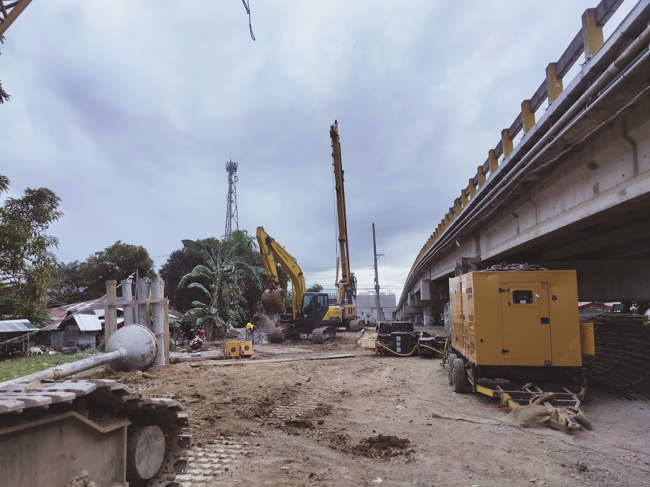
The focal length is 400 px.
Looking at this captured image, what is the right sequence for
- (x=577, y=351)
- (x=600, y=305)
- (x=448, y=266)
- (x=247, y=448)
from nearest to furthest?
(x=247, y=448)
(x=577, y=351)
(x=448, y=266)
(x=600, y=305)

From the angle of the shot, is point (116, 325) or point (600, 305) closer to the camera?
point (116, 325)

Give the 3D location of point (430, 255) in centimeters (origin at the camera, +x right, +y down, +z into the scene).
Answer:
(508, 59, 1953)

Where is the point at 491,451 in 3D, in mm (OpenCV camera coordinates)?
(2220, 2775, 5402)

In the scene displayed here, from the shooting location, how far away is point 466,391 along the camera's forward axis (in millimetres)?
9250

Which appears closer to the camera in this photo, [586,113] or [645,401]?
[586,113]

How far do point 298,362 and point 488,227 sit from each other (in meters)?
8.16

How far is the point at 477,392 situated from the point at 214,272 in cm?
1653

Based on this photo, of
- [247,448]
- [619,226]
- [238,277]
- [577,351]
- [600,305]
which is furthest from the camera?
[600,305]

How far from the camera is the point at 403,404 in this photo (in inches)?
322

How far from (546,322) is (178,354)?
12.5m

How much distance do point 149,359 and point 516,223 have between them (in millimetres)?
9858

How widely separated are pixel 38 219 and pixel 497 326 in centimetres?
1237

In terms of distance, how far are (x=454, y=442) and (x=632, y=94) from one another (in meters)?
5.29

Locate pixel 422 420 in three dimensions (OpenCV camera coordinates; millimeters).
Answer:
(1673, 3038, 6918)

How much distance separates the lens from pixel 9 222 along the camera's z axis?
9992 millimetres

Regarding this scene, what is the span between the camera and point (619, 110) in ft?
17.7

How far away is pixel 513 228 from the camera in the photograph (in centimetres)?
1020

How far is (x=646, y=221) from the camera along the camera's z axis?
9.24 meters

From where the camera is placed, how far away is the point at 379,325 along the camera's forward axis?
17078 mm

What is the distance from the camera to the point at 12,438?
8.02 feet

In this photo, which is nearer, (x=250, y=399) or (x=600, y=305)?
(x=250, y=399)

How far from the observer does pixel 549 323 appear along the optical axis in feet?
25.7
